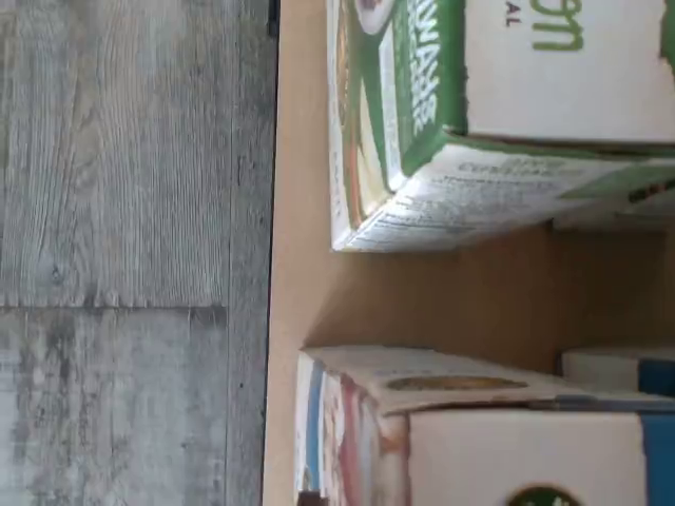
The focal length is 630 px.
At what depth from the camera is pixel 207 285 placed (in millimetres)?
388

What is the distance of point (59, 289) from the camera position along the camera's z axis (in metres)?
0.38

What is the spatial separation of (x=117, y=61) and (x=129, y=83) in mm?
16

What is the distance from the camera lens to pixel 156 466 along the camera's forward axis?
375 mm

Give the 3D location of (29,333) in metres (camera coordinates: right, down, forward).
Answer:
(-0.186, 0.040, 0.375)

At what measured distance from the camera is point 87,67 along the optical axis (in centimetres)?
39.4

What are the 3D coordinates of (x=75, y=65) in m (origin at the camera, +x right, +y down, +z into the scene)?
(-0.166, -0.122, 0.393)

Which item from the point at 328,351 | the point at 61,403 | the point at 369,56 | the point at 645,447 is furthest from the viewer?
the point at 61,403

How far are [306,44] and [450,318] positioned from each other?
0.512 feet

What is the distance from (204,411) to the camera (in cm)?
38.0

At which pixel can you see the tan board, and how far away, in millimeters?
(299, 212), 316 millimeters

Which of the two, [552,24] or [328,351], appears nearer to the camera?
[552,24]

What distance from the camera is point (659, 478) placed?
112mm

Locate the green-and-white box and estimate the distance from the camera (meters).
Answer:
(422, 127), 0.126 meters

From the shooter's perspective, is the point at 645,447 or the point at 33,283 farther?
the point at 33,283

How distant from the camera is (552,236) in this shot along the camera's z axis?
328 millimetres

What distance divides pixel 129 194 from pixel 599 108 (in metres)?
0.33

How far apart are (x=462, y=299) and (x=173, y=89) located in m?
0.22

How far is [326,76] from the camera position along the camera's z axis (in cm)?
32.2
